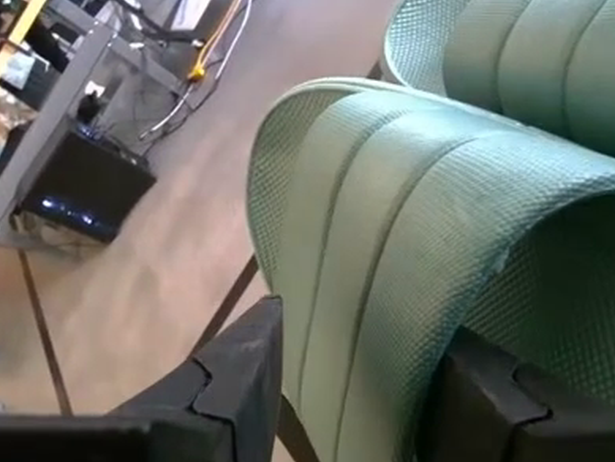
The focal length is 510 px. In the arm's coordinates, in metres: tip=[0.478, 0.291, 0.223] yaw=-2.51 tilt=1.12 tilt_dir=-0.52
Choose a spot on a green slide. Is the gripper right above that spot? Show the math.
Green slide: at (416, 260)
Going straight down, the gripper lands at: (340, 321)
Error right in the image: about 0.023 m
Error up in the image: about 0.001 m
Image right, in the arm's axes = (cos(yaw), sin(yaw)) = (cos(-2.51), sin(-2.51)) = (-0.807, -0.590)
Image up, in the arm's axes = (-sin(yaw), cos(yaw)) = (0.590, -0.807)
Move = error right * image right + error up * image up = 0.023 * (-0.807, -0.590) + 0.001 * (0.590, -0.807) = (-0.018, -0.014) m
New position = tip + move = (0.478, 0.291) + (-0.018, -0.014) = (0.460, 0.277) m
Length of the move = sqrt((-0.018)^2 + (-0.014)^2) = 0.023 m
Lined up (within 0.02 m)? 0.023 >= 0.02, so no
